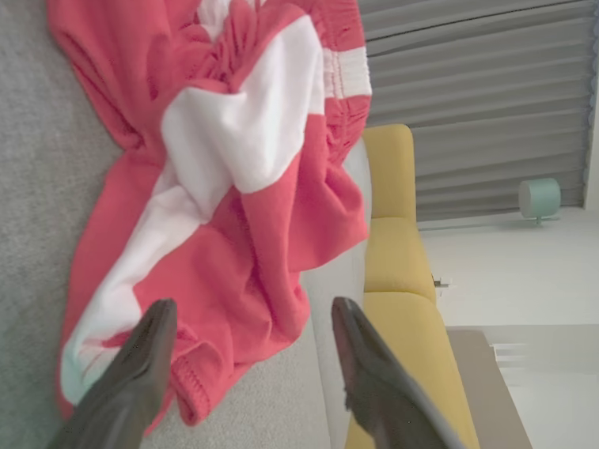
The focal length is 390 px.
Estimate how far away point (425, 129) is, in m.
3.351
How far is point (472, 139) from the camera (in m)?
3.283
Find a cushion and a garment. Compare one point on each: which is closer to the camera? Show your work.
Cushion: pixel (399, 272), depth ≈ 189.5 cm
Garment: pixel (219, 65), depth ≈ 15.2 cm
Depths: 15.2 < 189.5
Closer: garment
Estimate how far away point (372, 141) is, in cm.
269.8
